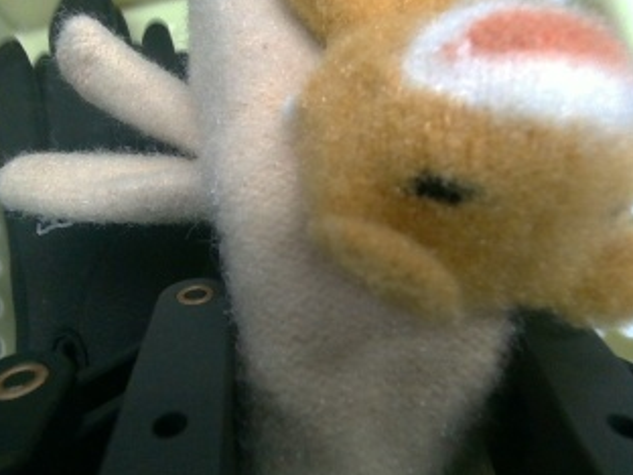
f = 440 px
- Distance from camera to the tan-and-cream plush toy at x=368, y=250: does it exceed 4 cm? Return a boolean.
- true
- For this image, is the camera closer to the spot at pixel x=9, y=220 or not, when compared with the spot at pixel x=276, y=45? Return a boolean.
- false
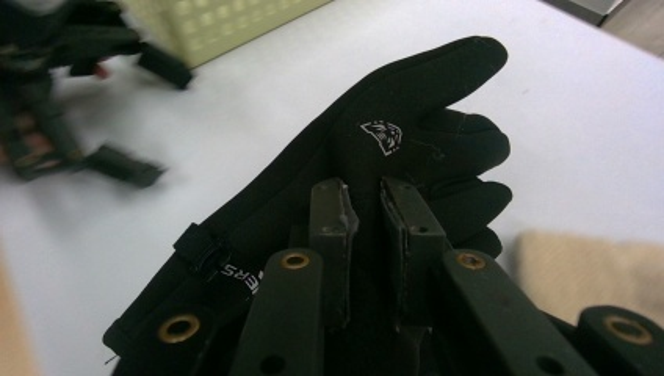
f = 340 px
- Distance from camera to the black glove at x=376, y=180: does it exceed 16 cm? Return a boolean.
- false
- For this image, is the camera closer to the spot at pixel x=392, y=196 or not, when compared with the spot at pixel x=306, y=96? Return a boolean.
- true
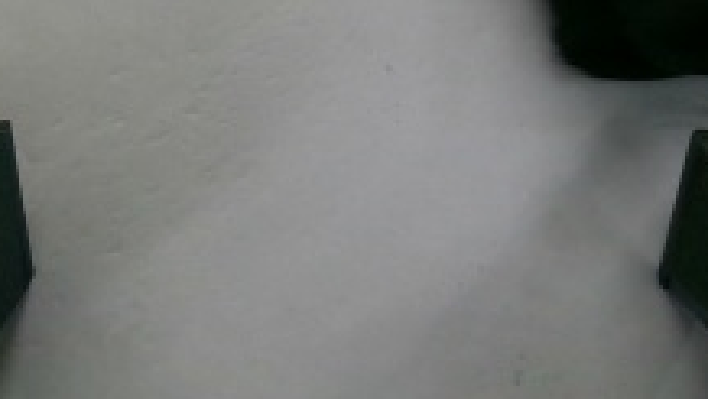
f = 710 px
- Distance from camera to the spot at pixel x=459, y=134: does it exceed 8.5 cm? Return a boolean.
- true
